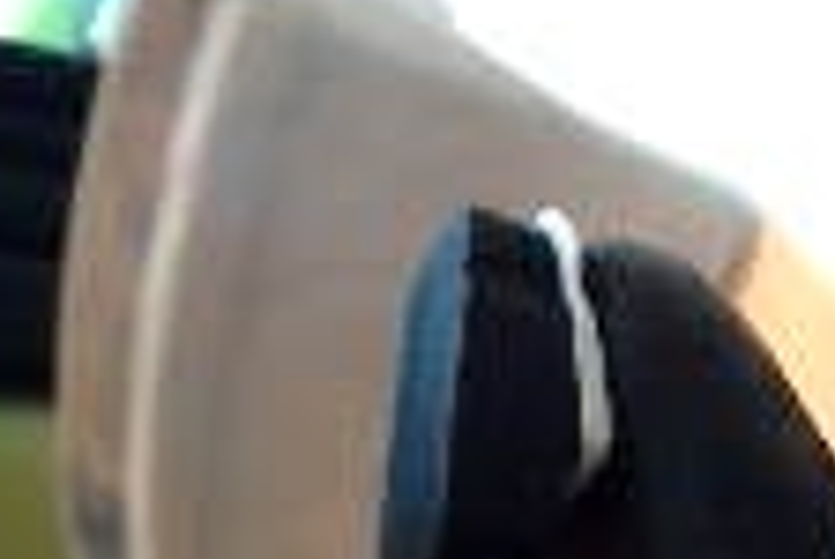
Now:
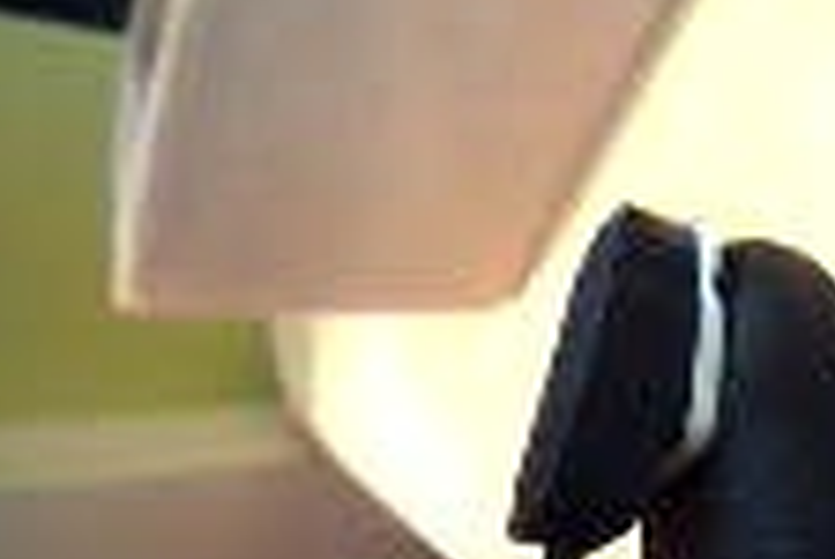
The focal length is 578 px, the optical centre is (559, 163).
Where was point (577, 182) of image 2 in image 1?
out of view
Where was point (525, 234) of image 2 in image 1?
out of view
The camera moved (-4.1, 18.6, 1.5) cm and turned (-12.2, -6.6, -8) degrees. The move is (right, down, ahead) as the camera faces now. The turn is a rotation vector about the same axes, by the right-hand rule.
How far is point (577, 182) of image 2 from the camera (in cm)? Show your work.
Same point in image 1: out of view, so can't triangulate
Depth by eye ≈ 24.2 cm
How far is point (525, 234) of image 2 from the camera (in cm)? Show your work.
Same point in image 1: out of view, so can't triangulate
Depth by eye ≈ 24.1 cm
